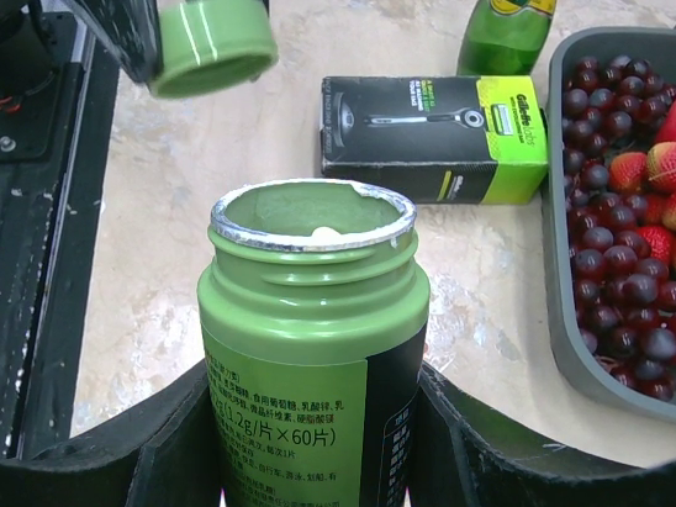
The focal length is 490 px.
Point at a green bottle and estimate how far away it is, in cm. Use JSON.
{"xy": [506, 31], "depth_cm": 38.7}
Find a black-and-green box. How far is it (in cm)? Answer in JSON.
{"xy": [457, 138], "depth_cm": 38.9}
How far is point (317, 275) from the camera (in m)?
0.081
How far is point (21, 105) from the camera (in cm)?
46.3
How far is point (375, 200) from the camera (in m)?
0.108
